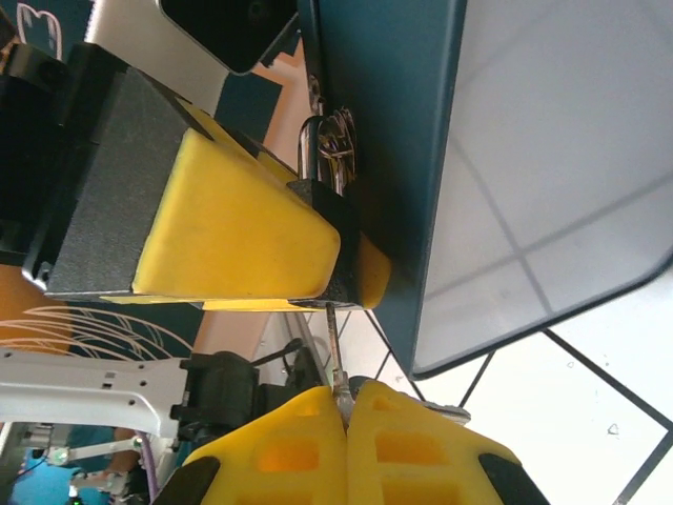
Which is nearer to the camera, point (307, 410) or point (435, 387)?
point (307, 410)

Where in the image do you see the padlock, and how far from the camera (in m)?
(337, 226), 0.099 m

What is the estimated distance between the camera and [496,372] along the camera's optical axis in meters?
0.257

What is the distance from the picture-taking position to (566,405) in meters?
0.210

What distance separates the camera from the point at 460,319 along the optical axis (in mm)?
131

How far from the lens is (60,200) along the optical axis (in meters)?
0.112

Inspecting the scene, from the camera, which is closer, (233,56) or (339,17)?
(339,17)

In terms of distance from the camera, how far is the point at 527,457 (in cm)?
22.2

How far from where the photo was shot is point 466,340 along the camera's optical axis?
14.5cm

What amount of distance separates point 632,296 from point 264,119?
0.545m

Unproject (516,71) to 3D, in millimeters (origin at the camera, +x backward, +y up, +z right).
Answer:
(-69, 31, 30)

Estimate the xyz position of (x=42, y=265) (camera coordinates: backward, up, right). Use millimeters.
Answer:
(-111, -2, -80)

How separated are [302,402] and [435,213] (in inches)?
1.88

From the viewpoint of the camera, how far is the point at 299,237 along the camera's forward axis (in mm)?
88

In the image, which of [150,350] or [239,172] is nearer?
[239,172]

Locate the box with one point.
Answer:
(385,126)

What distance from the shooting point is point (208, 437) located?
38.8 centimetres

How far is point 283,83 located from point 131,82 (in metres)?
0.560

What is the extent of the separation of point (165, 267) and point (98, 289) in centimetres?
2.1
